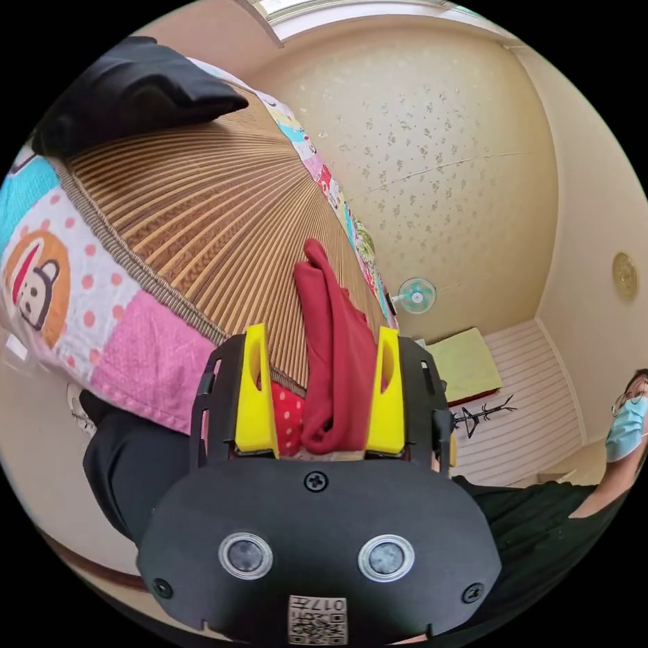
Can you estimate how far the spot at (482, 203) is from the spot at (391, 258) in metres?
1.17 metres.

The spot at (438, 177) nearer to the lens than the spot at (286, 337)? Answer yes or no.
No.

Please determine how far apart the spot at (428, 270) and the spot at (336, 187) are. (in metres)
1.35 metres.

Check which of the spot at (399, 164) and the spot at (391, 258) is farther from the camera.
The spot at (391, 258).

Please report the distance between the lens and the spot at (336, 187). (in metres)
1.36 metres.

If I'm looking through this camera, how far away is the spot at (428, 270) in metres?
2.00 metres.

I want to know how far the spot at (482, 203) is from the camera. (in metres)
1.34 metres.

